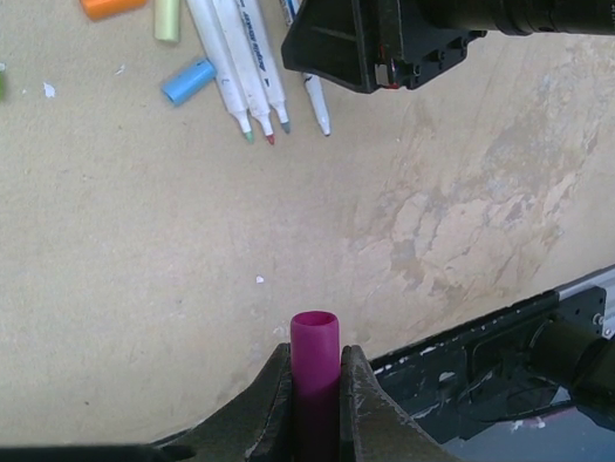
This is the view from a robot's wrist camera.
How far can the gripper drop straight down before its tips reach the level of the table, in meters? To bring its tips level with the table, the hand must descend 0.199 meters.
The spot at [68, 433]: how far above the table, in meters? Measured up from the table, the spot at [68, 433] is at 0.000 meters.
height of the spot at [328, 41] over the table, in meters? Measured up from the table, the spot at [328, 41] is at 0.073 meters.
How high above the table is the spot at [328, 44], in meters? Relative to the table, the height of the spot at [328, 44] is 0.073 meters.
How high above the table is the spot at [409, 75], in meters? The spot at [409, 75] is 0.124 meters above the table.
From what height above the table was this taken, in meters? The lens's height over the table is 0.315 meters.
